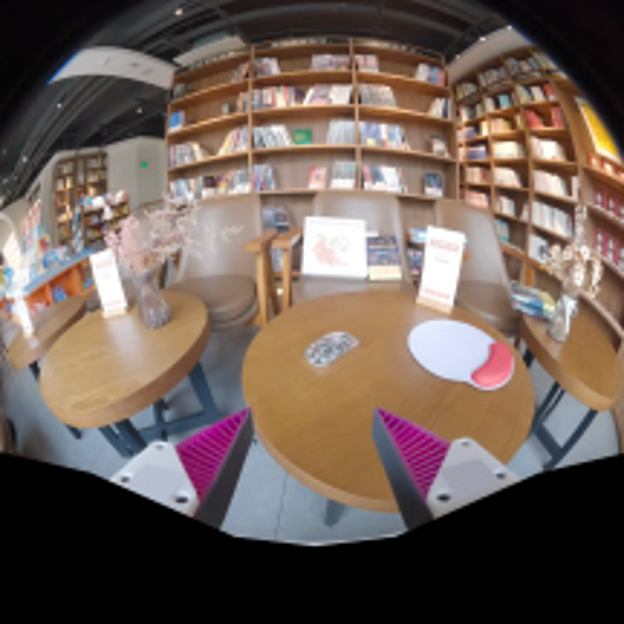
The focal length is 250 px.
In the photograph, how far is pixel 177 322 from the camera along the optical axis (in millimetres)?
603

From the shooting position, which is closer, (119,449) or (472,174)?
(119,449)

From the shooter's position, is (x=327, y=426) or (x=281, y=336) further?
(x=281, y=336)

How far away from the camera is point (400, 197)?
6.914 ft

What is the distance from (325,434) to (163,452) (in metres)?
0.276

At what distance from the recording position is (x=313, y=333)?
555 mm

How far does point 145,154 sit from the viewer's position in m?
4.522

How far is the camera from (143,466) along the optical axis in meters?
0.071

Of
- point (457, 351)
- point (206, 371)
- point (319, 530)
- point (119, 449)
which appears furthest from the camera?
point (206, 371)

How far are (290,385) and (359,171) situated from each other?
1.942 meters

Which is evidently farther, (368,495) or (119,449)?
(119,449)

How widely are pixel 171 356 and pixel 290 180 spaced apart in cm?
211.9

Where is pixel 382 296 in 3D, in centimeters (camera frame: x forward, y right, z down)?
(72.6, 20.8, -4.8)

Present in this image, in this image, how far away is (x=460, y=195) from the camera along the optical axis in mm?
3432

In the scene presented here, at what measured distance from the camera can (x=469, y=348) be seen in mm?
479

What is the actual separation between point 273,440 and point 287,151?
220.7cm

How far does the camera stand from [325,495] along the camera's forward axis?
0.268 m

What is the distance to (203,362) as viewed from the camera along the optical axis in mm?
1374

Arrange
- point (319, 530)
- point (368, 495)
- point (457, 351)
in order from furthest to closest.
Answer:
point (319, 530) > point (457, 351) > point (368, 495)

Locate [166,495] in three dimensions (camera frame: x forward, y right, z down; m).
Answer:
(0.058, -0.052, 0.064)

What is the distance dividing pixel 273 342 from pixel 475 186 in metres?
4.114

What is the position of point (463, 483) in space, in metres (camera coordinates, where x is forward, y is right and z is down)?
(0.063, 0.056, 0.063)

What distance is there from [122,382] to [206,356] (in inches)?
42.81
